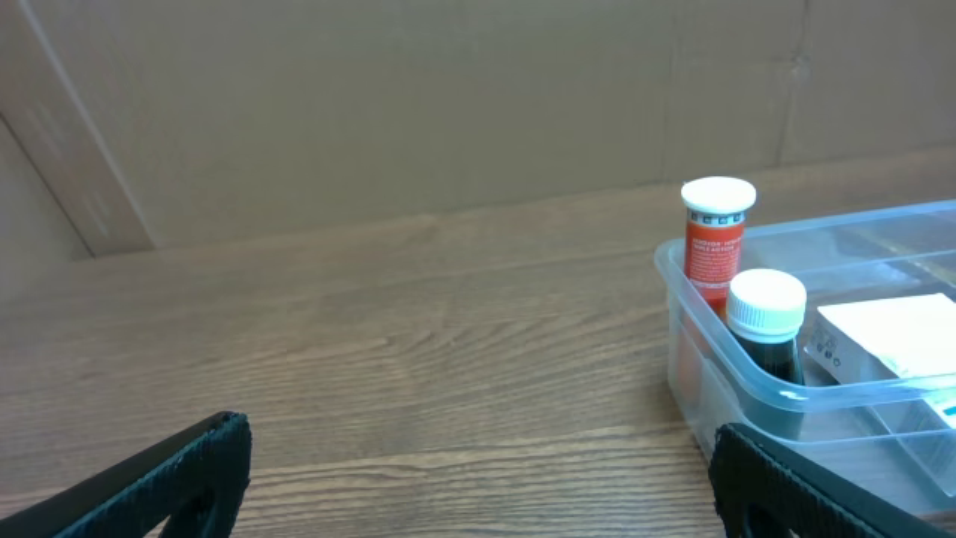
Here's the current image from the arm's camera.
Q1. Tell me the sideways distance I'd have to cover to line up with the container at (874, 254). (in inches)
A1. right by 9.5

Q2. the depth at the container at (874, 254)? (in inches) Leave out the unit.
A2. 11.5

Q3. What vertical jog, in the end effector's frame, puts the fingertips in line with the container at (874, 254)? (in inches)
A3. down by 1.9

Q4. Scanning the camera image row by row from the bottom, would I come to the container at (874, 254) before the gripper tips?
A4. no

